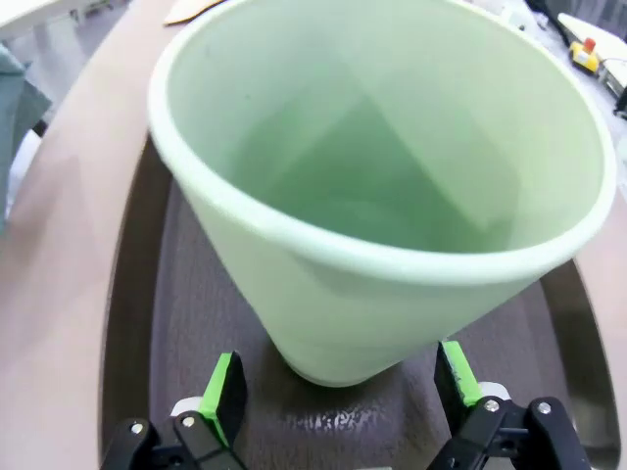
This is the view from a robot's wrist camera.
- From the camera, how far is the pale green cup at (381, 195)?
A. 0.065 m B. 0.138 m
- B
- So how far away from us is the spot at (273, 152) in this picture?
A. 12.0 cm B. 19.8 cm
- A
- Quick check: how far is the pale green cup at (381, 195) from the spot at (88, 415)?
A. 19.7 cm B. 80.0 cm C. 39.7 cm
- A
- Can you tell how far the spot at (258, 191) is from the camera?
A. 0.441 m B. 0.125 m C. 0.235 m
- B
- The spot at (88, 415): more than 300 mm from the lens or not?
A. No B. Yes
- A
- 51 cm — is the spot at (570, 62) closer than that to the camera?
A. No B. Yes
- A
